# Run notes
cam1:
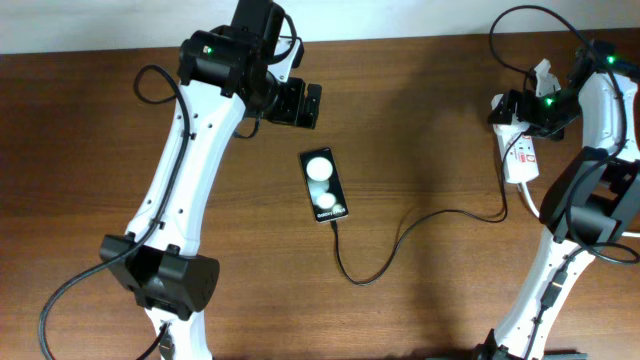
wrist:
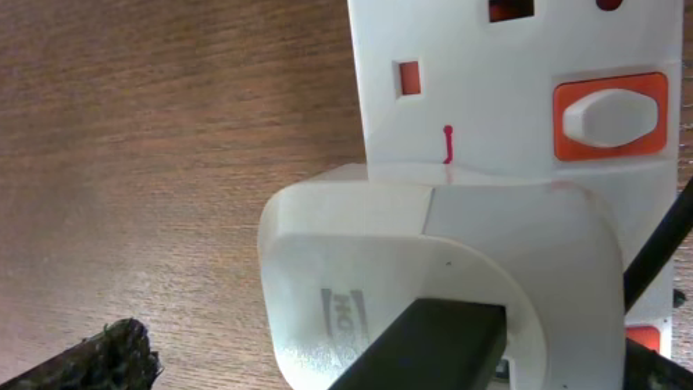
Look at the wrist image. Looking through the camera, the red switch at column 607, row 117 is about 3.3 in away.
